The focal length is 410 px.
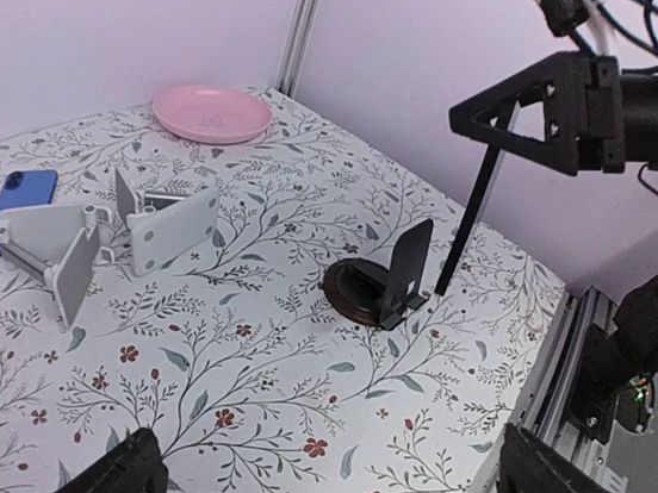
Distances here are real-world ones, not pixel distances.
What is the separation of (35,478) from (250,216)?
0.36 metres

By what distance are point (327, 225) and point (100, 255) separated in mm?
269

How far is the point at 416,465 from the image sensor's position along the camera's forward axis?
0.967 ft

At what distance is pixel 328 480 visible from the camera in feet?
0.88

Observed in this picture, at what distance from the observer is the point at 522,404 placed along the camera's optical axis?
14.54 inches

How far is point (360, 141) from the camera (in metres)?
0.73

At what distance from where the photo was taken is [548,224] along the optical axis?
2.001 feet

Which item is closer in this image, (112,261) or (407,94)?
(112,261)

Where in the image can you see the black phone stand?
[376, 286]

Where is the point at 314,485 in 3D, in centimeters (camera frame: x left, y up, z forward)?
(1.1, -17.5, 26.3)

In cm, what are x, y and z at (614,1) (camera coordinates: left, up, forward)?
(-40.9, 35.3, 41.1)

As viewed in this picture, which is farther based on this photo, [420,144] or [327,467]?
[420,144]

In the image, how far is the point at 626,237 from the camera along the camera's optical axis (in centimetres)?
52.7

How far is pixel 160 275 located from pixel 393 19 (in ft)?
1.93

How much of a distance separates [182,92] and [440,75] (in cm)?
44.3

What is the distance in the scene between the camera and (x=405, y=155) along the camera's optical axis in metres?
0.74

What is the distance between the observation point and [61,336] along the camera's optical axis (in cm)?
28.8

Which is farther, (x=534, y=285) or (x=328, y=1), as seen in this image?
(x=328, y=1)
